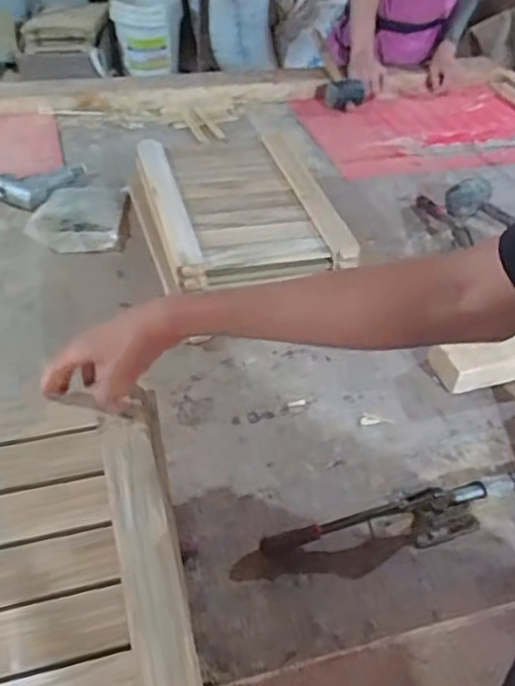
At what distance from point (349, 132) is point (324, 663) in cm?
133.7

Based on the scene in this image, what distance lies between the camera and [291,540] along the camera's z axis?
75.2cm

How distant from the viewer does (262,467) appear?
0.837m

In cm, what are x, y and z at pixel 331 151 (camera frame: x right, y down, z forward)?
(18.3, -47.9, 157.6)

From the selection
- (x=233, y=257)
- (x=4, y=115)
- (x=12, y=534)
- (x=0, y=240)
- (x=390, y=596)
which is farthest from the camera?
(x=4, y=115)

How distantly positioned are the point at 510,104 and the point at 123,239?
1181 millimetres

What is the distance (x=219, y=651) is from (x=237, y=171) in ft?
2.881

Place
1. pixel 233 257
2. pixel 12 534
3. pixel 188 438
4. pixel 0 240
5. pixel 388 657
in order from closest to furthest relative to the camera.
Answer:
pixel 12 534
pixel 388 657
pixel 188 438
pixel 233 257
pixel 0 240

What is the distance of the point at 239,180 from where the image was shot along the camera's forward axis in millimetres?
1210

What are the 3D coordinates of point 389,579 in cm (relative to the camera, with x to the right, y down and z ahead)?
(15.3, 27.6, 75.3)

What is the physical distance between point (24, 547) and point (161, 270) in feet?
2.101

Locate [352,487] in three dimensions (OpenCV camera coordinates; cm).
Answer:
(12.3, 18.7, 83.3)

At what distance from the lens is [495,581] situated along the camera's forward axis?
0.757 meters

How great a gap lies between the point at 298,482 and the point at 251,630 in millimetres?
197

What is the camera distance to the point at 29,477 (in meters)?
0.568

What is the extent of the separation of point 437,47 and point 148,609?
1821mm

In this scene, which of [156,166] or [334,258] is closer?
[334,258]

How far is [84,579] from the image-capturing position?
507 mm

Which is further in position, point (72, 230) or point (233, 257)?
point (72, 230)

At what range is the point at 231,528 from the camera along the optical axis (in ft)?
2.537

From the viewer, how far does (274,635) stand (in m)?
0.691

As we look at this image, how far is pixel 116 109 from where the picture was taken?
158.8 cm

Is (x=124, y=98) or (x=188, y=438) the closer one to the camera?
(x=188, y=438)
